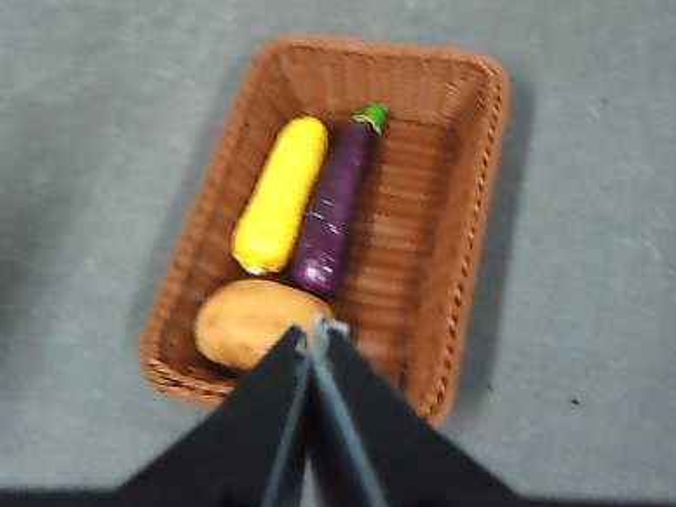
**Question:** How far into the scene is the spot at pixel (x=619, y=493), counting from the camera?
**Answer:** It's 19.0 in away.

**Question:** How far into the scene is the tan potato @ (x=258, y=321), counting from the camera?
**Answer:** It's 19.0 in away.

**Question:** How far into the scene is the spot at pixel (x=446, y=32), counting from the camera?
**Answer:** It's 25.7 in away.

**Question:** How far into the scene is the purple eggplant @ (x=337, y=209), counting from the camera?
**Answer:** It's 20.8 in away.

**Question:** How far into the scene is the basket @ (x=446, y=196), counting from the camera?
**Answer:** It's 22.4 in away.

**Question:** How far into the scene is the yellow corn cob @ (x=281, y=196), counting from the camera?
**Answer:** It's 21.0 in away.

